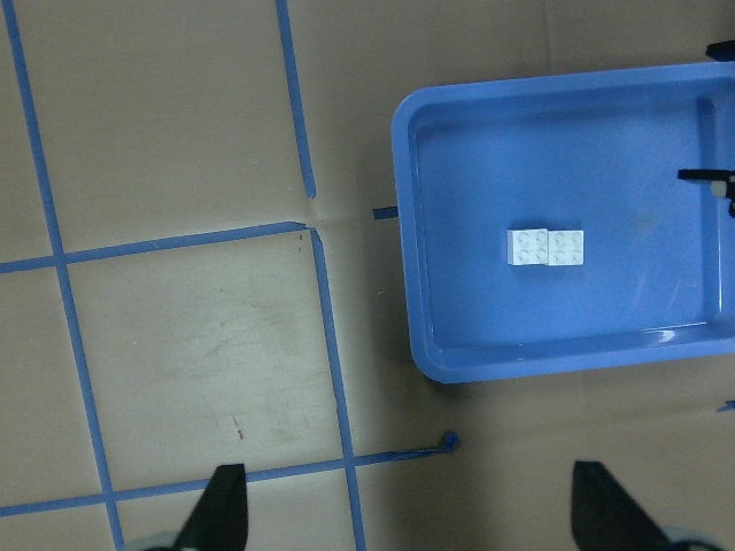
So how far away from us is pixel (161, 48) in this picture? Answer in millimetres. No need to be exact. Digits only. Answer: 479
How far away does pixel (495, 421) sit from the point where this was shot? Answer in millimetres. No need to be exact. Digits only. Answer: 530
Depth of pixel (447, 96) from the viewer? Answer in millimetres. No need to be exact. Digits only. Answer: 464
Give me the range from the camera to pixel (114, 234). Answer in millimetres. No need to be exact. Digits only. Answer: 496
